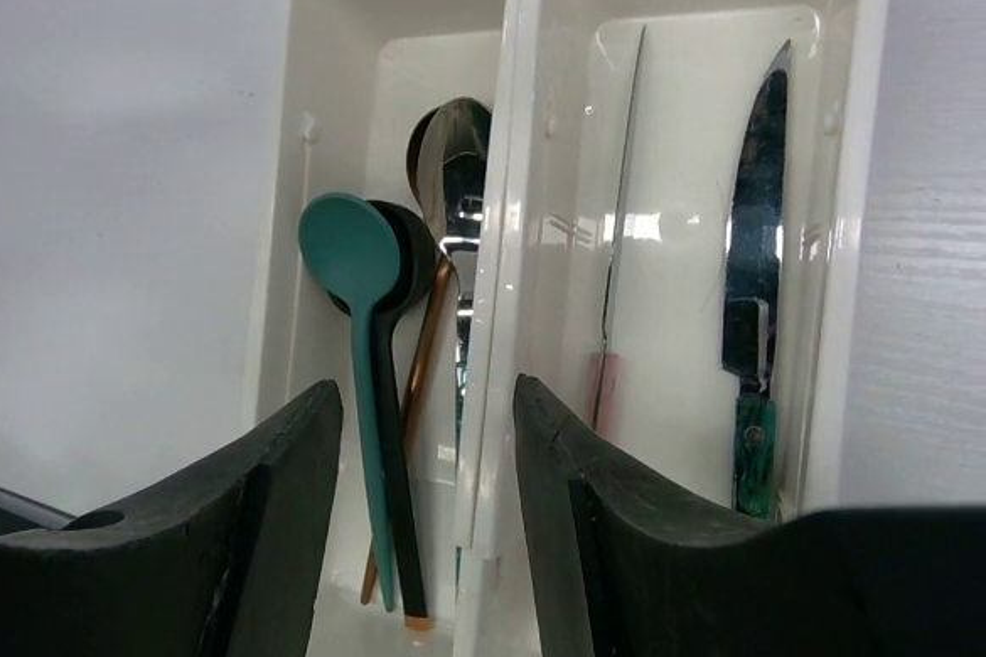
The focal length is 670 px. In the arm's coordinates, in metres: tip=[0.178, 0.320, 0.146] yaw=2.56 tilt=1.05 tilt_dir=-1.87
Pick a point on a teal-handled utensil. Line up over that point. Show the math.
Teal-handled utensil: at (348, 240)
Going straight down, the gripper lands at: (575, 389)
Error right in the picture ≈ -0.070 m
Error up in the picture ≈ 0.056 m
Picture right, in the arm's axes = (cos(yaw), sin(yaw)) = (cos(2.56), sin(2.56)) = (-0.836, 0.549)
Picture up, in the arm's axes = (-sin(yaw), cos(yaw)) = (-0.549, -0.836)
Move = error right × picture right + error up × picture up = -0.070 × (-0.836, 0.549) + 0.056 × (-0.549, -0.836) = (0.028, -0.085) m
New position = tip + move = (0.178, 0.320) + (0.028, -0.085) = (0.206, 0.235) m
Distance to move = √(0.028² + (-0.085)²) = 0.089 m
Already lined up (within 0.02 m)? 0.089 ≥ 0.02, so no
